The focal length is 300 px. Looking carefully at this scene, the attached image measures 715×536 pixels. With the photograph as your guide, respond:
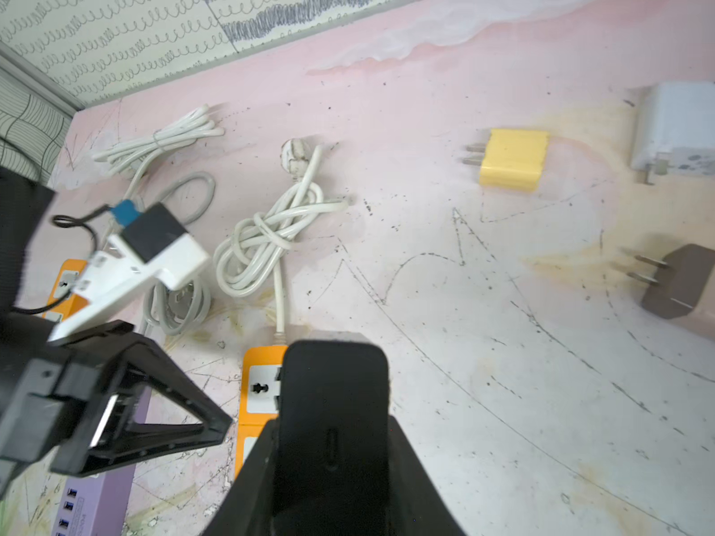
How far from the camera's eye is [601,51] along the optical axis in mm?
287

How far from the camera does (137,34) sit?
1.387 feet

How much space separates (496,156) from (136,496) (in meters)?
0.433

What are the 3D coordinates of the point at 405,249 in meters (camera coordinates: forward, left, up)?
(0.278, -0.042, 0.016)

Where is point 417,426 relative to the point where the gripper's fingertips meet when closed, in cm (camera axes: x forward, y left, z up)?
(13.9, -5.3, -6.2)

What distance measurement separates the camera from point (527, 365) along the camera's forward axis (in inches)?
9.07

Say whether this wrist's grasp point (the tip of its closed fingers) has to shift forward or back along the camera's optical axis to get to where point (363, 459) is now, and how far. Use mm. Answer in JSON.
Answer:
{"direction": "back", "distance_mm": 18}

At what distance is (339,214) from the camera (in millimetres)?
306

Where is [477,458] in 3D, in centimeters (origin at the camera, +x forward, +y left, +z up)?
(22.0, -8.2, -12.3)

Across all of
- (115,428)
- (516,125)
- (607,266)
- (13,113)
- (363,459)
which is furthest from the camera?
(13,113)

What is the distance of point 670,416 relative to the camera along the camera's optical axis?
206 millimetres

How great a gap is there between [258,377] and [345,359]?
190 millimetres

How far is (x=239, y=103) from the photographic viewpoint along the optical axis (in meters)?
0.395

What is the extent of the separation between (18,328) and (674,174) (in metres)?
0.437

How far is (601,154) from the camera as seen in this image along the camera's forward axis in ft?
0.857

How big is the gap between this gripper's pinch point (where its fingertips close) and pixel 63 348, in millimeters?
146

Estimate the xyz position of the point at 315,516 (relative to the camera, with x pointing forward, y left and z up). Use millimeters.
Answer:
(74, 11, -57)

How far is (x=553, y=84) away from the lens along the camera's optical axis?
28.9 cm

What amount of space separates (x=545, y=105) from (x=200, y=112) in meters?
0.374

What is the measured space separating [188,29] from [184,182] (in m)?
0.232

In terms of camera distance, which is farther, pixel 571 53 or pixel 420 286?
pixel 571 53

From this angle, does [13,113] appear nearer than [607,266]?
No

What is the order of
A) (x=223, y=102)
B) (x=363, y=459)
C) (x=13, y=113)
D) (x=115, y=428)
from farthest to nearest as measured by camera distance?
1. (x=13, y=113)
2. (x=223, y=102)
3. (x=115, y=428)
4. (x=363, y=459)

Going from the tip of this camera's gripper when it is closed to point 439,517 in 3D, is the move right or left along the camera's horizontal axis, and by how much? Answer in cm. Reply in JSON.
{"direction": "right", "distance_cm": 2.5}

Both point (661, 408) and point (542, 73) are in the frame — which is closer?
point (661, 408)

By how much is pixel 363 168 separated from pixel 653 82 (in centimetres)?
24.1

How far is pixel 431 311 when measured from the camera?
0.841ft
